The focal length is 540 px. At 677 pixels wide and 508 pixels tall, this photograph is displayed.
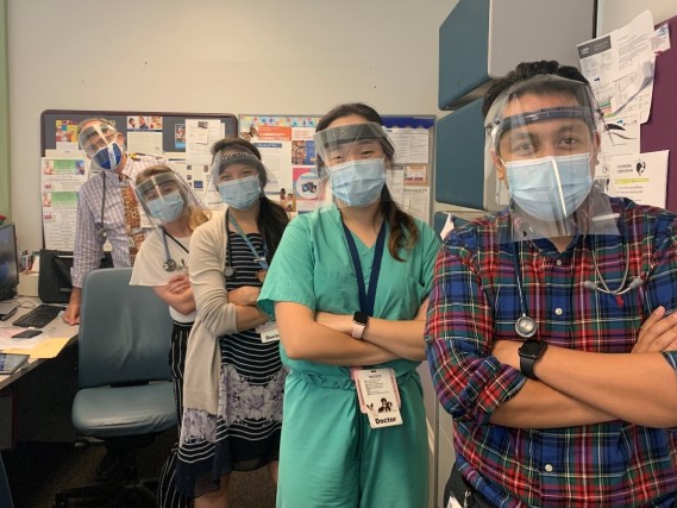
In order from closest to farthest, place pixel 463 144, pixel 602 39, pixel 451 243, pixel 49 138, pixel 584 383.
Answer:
pixel 584 383 → pixel 451 243 → pixel 602 39 → pixel 463 144 → pixel 49 138

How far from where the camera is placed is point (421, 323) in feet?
4.33

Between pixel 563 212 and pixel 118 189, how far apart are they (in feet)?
8.65

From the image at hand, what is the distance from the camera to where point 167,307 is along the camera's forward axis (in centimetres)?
274

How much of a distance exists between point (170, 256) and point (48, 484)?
5.45 feet

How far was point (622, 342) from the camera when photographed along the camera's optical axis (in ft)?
3.15

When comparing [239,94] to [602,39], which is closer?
[602,39]

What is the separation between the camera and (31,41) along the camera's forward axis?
3.53 metres

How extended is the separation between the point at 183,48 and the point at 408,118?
159 cm

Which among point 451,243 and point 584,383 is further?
point 451,243

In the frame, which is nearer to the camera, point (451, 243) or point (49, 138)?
point (451, 243)

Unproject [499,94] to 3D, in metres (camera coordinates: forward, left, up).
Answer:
(1.13, -0.33, 0.33)

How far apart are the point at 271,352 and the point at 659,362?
123 centimetres

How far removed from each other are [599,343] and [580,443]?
0.17 m

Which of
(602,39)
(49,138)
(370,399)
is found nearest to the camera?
(370,399)

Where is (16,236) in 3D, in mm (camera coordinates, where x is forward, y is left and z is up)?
(3484, 2115, 117)

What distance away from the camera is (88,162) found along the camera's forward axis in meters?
3.59

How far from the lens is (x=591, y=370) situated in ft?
2.99

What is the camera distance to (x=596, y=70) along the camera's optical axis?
5.27ft

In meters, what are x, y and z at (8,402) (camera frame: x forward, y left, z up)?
(3.01, 1.87, -0.84)

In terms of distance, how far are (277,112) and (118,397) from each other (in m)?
2.12

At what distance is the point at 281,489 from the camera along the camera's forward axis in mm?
1388

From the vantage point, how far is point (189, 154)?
3.66 metres
